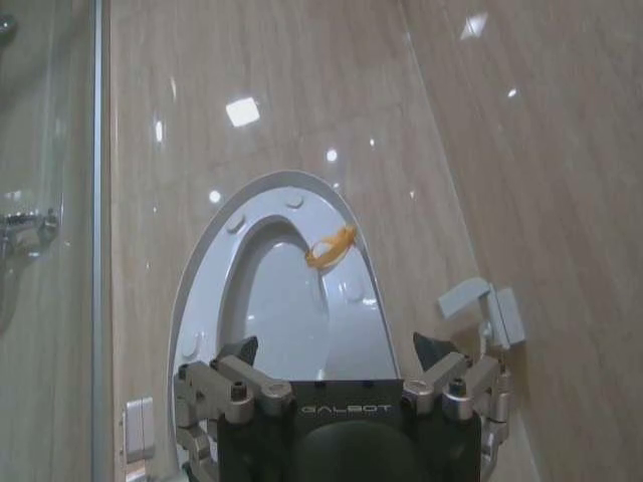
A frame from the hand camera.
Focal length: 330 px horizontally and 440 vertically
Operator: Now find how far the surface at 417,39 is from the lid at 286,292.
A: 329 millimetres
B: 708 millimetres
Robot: B
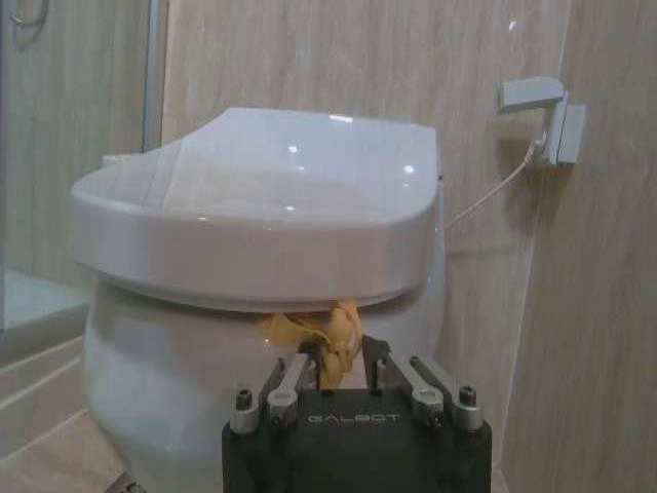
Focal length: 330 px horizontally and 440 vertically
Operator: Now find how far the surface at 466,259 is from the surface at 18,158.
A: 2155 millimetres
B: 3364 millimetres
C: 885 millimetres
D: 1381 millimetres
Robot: D
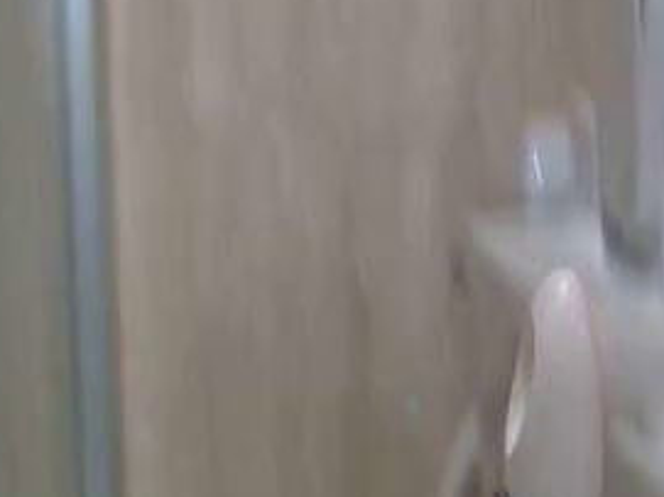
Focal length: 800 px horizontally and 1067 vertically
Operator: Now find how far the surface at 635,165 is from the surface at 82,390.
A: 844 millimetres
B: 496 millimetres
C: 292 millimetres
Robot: B
